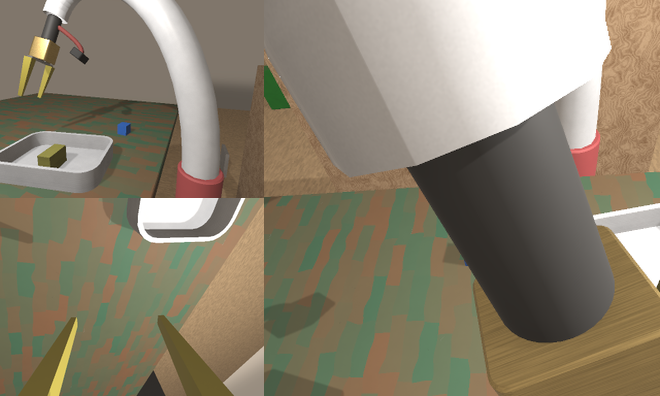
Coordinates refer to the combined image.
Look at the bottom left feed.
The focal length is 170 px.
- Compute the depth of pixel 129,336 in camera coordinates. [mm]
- 437 millimetres
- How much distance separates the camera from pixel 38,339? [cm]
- 33.3 centimetres
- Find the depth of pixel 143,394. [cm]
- 226.7 centimetres
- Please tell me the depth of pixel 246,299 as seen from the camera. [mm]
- 2526 millimetres
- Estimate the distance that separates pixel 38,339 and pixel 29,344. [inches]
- 0.8 inches
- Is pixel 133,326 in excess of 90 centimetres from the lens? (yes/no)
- no
